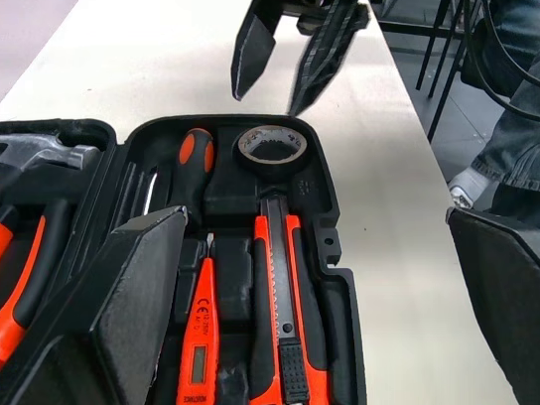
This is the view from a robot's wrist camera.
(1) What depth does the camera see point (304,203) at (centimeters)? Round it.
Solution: about 25 centimeters
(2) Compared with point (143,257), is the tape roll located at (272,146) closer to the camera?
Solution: no
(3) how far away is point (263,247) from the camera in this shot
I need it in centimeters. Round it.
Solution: about 23 centimeters
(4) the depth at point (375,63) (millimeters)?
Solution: about 416 millimeters
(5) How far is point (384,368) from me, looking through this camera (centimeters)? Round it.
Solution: about 20 centimeters
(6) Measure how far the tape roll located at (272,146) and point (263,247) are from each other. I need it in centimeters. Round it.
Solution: about 9 centimeters
